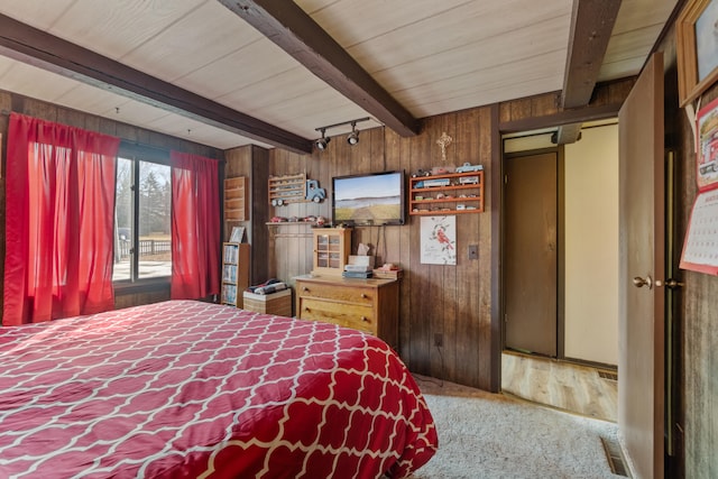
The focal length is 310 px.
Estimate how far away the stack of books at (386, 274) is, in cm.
282.6
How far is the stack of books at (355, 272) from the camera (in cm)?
285.7
